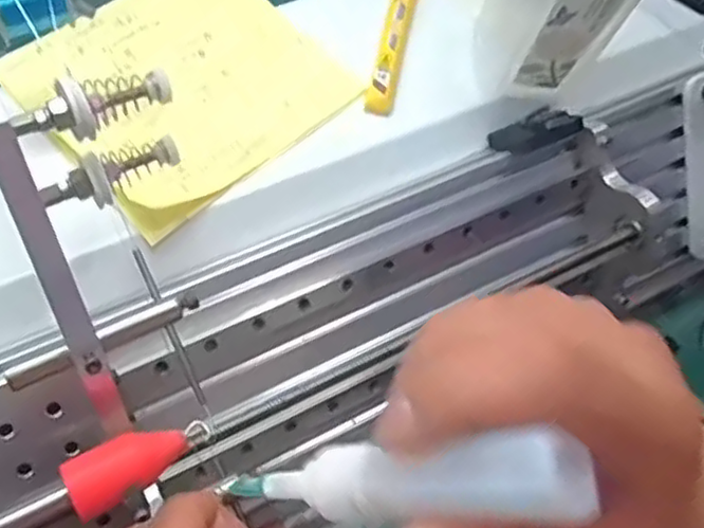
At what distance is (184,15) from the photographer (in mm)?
398

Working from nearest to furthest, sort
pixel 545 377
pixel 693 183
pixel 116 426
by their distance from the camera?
pixel 545 377, pixel 116 426, pixel 693 183

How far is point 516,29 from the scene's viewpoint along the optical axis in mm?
403

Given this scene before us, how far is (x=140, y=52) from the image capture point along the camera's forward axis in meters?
0.382

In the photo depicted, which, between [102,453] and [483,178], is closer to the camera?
[102,453]

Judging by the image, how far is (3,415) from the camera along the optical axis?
28.0 centimetres

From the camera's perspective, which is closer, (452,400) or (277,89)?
(452,400)

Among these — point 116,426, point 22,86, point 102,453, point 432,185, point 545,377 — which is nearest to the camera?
point 545,377

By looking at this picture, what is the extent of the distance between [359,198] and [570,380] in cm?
22.3

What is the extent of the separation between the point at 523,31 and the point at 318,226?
0.511 ft

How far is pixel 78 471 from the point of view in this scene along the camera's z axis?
8.89 inches

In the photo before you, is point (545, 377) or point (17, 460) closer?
point (545, 377)

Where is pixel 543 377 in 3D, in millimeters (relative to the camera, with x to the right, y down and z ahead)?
(46, 27, 180)

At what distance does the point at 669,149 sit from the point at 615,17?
0.432 feet

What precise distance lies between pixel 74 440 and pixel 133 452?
0.076 meters

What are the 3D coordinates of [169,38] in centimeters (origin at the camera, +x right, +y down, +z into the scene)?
(-10.1, -12.4, 39.0)

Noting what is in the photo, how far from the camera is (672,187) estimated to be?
1.582 ft

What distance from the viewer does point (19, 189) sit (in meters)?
0.210

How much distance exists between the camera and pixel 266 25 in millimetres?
405

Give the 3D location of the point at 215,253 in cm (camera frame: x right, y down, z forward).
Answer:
(-6.7, -0.5, 34.6)

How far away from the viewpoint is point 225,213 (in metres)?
0.350

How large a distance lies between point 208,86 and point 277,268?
0.345ft

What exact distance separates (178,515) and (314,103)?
0.230m
